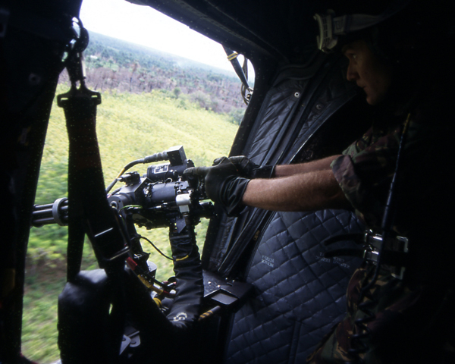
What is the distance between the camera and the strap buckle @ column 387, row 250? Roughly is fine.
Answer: Around 38 inches.
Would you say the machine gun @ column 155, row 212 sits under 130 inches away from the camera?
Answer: Yes.
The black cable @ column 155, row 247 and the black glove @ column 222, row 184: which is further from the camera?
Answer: The black cable.
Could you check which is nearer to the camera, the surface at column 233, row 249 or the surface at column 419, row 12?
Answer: The surface at column 419, row 12.
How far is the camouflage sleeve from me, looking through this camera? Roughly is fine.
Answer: Around 37 inches.
